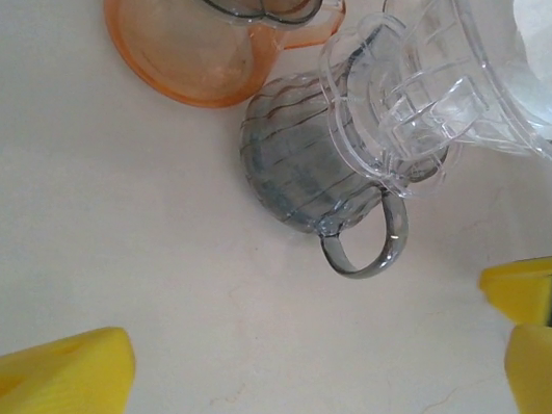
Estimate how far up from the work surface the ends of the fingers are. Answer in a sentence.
I'd estimate 15.1 centimetres.

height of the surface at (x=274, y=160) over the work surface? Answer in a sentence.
Its height is 4.1 centimetres.

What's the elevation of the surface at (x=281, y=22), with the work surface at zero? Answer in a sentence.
Its height is 8.7 centimetres.

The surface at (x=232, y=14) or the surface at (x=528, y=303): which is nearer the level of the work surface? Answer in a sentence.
It's the surface at (x=232, y=14).

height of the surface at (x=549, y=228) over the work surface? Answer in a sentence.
Its height is 0.0 centimetres.

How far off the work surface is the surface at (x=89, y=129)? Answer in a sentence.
Its height is 0.0 centimetres.

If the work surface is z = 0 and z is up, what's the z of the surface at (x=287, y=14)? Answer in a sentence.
It's 8.8 centimetres up.

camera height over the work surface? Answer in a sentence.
It's 23.3 centimetres up.

